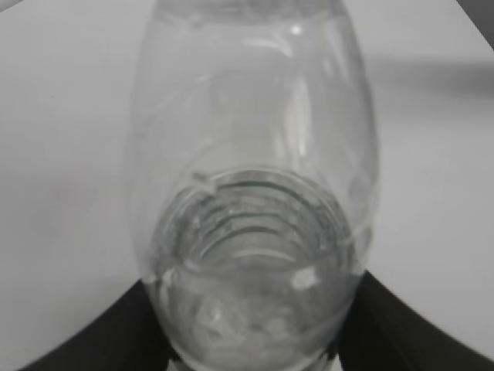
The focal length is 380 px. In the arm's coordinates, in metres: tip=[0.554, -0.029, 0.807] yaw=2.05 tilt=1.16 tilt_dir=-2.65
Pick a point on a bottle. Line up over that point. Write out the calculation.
Bottle: pixel (252, 170)
Where the gripper would land: (257, 352)
Error right in the picture: about -0.002 m
Error up in the picture: about 0.116 m
Picture right, in the arm's axes = (cos(yaw), sin(yaw)) = (cos(2.05), sin(2.05)) = (-0.461, 0.887)
Picture up, in the arm's axes = (-sin(yaw), cos(yaw)) = (-0.887, -0.461)
Move = error right * picture right + error up * picture up = -0.002 * (-0.461, 0.887) + 0.116 * (-0.887, -0.461) = (-0.102, -0.055) m
New position = tip + move = (0.554, -0.029) + (-0.102, -0.055) = (0.452, -0.084) m
Distance to move = sqrt((-0.102)^2 + (-0.055)^2) = 0.116 m
Lined up before the move (within 0.02 m)? 0.116 >= 0.02, so no
